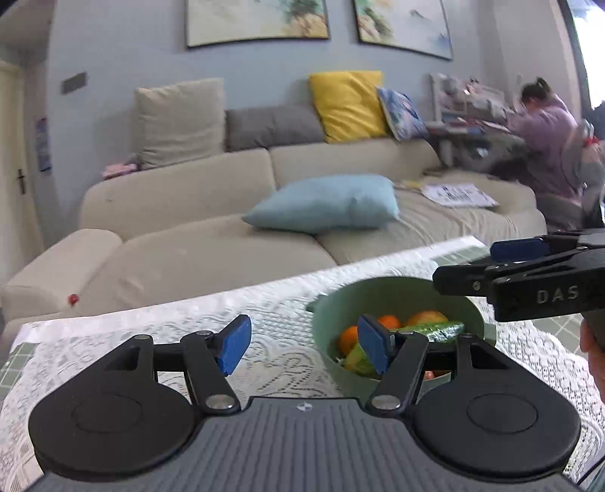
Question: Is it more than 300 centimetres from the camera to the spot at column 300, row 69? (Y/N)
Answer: N

